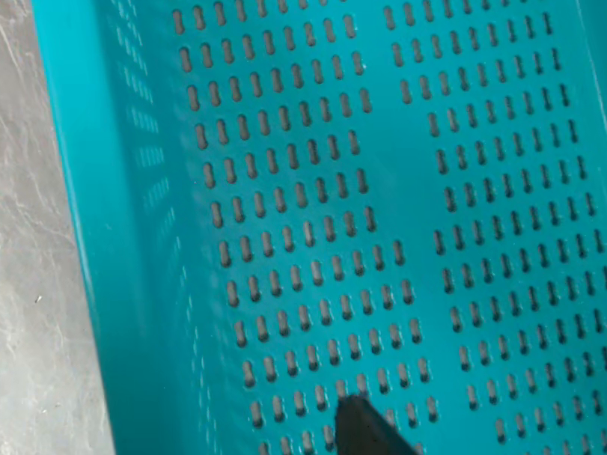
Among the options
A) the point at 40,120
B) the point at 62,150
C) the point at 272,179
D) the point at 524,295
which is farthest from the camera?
the point at 524,295

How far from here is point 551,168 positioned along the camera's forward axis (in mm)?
263

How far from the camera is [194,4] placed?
0.195 m

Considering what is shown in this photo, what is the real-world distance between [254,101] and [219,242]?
56mm

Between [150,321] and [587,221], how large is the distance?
227 millimetres

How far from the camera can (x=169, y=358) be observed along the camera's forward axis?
4.43 inches

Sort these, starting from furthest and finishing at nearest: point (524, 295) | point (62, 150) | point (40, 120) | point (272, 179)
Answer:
point (524, 295) → point (272, 179) → point (40, 120) → point (62, 150)

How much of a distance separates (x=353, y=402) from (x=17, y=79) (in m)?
0.160

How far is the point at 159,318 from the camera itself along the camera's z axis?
106 mm

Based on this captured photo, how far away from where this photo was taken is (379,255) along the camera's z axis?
0.237m

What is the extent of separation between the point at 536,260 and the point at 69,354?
0.662 feet

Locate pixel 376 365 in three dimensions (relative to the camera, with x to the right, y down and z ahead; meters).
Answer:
(0.025, 0.051, 0.239)

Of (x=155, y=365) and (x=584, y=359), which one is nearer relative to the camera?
(x=155, y=365)

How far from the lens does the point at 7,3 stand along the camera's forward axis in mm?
169

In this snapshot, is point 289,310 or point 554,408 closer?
point 289,310

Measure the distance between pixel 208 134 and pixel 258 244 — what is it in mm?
47

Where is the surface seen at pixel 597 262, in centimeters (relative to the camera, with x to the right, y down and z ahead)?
(12.0, 1.0, 27.6)

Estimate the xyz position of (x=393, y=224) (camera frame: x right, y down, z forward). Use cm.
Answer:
(3.4, -0.3, 23.7)

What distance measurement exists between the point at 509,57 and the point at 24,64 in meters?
0.210

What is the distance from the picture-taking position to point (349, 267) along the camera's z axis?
23.1 cm

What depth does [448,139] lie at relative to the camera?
0.243 meters

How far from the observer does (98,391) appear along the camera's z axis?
199 mm
